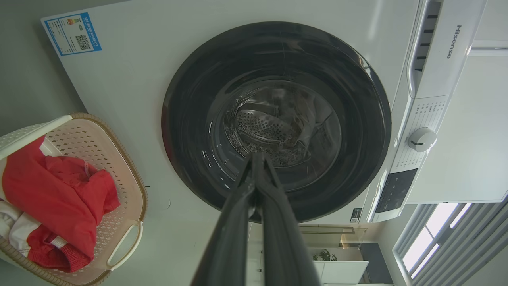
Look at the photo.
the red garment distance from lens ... 0.329 meters
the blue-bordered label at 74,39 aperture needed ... 0.068 meters
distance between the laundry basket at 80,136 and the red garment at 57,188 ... 0.108 meters
